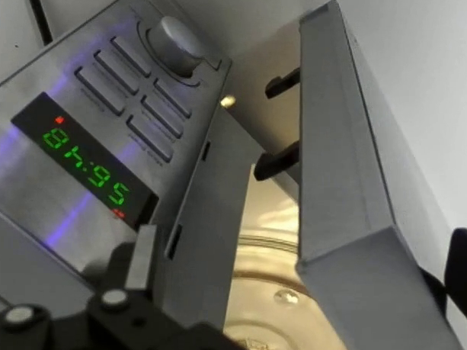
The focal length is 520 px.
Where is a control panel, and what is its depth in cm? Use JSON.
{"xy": [86, 135], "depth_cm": 18.1}
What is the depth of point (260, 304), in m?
0.422
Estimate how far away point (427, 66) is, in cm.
34.7
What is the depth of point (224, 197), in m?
0.294
